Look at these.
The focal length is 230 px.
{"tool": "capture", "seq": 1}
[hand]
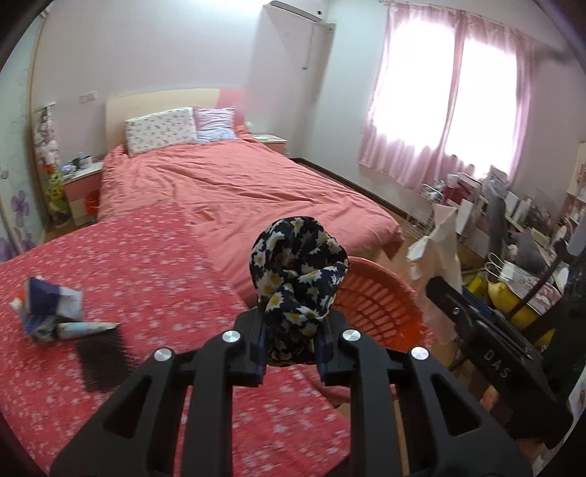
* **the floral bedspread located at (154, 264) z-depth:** 31.6 cm
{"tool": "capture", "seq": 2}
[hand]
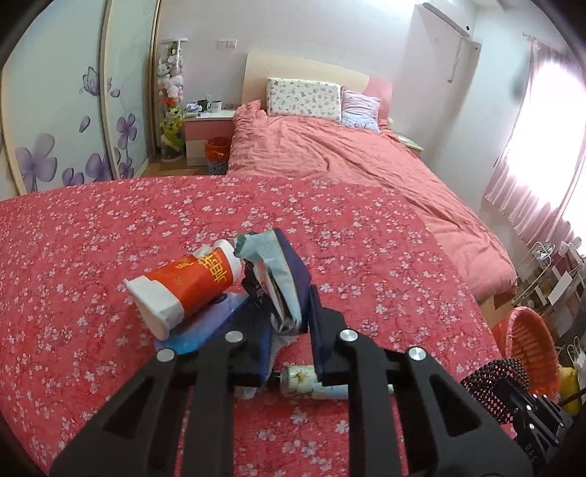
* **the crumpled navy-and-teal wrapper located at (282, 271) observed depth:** 9.8 cm
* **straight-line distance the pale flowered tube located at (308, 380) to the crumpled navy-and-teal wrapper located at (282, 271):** 8.4 cm
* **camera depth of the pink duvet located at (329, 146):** 126.0 cm
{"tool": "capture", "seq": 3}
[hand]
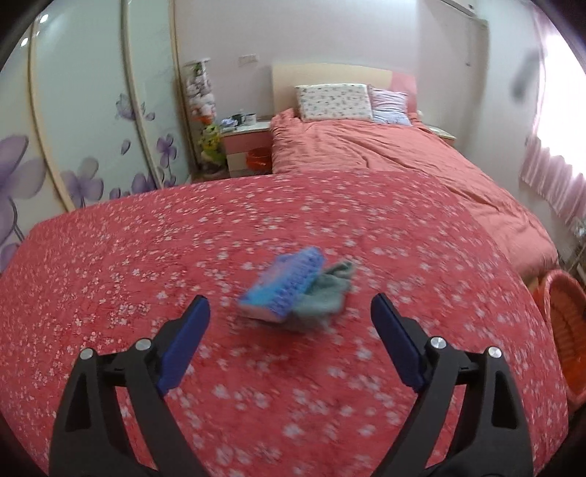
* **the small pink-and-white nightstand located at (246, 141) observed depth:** 170.4 cm
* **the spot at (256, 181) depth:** 37.0 cm
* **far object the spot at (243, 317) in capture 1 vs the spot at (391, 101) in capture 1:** the spot at (391, 101) in capture 1
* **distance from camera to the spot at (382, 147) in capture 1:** 220.5 cm
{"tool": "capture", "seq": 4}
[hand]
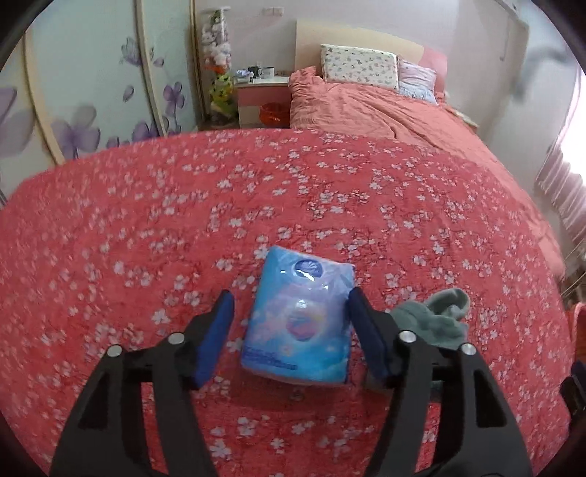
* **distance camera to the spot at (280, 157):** 24.0 cm
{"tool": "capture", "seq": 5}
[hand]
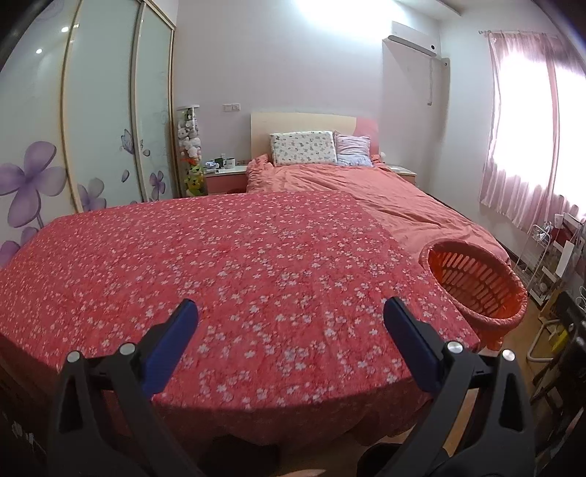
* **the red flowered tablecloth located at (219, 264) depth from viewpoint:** 34.3 cm
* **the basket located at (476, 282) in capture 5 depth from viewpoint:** 42.1 cm
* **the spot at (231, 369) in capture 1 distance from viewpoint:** 6.6 cm
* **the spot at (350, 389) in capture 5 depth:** 17.5 cm
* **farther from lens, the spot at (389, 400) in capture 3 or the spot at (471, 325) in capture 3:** the spot at (471, 325) in capture 3
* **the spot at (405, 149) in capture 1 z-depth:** 200.1 cm
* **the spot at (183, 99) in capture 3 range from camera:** 158.4 cm
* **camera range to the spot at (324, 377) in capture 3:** 14.5 cm
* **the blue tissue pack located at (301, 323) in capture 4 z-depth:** 10.6 cm
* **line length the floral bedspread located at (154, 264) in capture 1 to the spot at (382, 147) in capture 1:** 249.2 cm
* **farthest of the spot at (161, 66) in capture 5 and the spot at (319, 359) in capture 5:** the spot at (161, 66) in capture 5
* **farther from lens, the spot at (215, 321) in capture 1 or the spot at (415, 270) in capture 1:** the spot at (215, 321) in capture 1
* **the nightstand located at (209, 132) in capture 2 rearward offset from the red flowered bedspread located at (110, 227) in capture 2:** 133.7 cm
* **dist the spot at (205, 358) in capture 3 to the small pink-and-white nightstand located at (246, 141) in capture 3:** 182.1 cm
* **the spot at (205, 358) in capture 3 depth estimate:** 15.6 cm
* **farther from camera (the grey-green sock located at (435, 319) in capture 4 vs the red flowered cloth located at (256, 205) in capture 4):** the red flowered cloth
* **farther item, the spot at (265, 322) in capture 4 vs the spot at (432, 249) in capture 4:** the spot at (432, 249) in capture 4
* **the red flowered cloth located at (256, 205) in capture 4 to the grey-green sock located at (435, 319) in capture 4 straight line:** 16.0 cm
